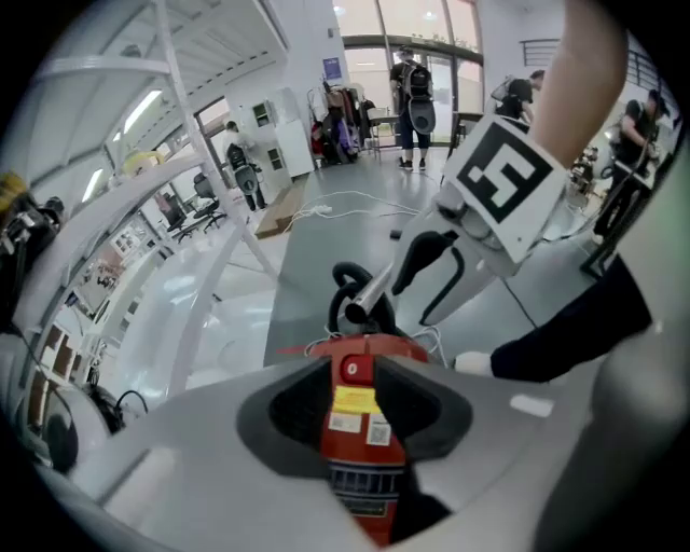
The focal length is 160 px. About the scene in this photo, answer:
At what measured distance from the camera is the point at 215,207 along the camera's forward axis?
2.681m

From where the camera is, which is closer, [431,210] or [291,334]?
[431,210]

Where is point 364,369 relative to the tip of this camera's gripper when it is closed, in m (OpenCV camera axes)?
(0.009, 0.051, 0.054)

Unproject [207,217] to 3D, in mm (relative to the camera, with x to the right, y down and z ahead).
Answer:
(-3176, -1294, 2851)

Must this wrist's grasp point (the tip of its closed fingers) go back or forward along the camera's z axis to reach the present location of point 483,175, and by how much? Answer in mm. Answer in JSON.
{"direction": "back", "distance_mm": 26}

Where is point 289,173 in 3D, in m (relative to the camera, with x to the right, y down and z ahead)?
(-1.181, -2.014, 2.798)

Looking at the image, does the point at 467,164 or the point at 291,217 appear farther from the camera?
the point at 291,217

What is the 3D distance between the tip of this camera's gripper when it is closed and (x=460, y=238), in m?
0.133

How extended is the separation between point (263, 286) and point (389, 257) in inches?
34.40

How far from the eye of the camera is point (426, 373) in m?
0.074

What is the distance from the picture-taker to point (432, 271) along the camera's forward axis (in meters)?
0.774

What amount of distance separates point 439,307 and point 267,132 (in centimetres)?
372.1

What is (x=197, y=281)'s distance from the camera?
445 millimetres

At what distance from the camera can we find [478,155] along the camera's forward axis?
82mm

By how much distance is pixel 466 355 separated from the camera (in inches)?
18.93

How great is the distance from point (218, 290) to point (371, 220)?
1.395 metres

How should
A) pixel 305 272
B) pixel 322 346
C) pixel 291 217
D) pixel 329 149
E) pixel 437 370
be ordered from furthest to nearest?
pixel 329 149
pixel 291 217
pixel 305 272
pixel 322 346
pixel 437 370

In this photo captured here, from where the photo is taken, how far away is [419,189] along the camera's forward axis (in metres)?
1.467

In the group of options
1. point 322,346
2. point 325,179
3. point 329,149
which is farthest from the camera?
point 329,149

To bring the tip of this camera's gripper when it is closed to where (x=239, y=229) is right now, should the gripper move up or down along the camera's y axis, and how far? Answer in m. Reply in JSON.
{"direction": "up", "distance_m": 0.273}

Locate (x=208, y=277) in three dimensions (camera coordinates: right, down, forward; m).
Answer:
(-0.484, 0.010, 0.457)

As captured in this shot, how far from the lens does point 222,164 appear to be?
2773 mm

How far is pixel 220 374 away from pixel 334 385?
93.6 cm

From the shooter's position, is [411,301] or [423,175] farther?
[423,175]

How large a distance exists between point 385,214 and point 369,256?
1.615ft

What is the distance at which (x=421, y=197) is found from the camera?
4.359ft

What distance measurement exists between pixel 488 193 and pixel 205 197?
13.868 ft
